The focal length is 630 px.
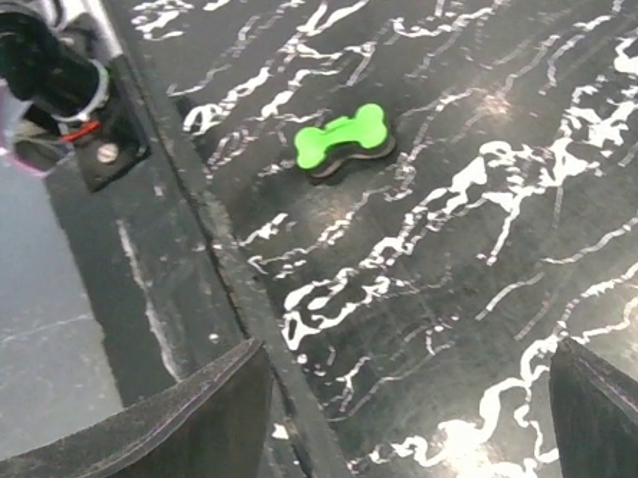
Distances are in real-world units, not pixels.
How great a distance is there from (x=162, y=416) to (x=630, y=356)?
34.2 centimetres

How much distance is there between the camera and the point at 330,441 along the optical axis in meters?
0.438

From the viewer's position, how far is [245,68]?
0.573 meters

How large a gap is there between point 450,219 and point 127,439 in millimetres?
376

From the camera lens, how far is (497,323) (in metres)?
0.404

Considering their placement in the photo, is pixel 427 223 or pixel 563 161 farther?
pixel 427 223

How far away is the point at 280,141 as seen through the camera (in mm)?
532

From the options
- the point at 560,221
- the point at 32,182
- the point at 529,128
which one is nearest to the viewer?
the point at 560,221

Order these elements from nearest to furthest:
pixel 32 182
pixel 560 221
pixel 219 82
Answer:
1. pixel 560 221
2. pixel 219 82
3. pixel 32 182

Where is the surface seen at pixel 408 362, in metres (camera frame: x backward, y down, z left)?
(-0.426, 0.085, -0.062)

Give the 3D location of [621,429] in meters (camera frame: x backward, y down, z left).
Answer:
(-0.089, 0.029, -0.046)

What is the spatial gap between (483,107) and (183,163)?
0.877ft

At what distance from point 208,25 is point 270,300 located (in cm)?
27.8

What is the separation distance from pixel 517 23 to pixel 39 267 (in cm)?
47.1

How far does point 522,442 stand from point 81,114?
483 mm

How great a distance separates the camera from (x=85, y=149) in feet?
2.065

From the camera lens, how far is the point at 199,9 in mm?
620

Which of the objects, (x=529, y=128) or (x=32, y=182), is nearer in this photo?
(x=529, y=128)

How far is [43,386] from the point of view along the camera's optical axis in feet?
1.873

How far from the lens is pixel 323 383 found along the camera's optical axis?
45.1 cm

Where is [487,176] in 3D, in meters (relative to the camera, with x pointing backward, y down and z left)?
(-0.438, -0.045, -0.121)

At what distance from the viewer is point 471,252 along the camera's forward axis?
0.427 meters

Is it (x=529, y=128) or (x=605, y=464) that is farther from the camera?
(x=529, y=128)
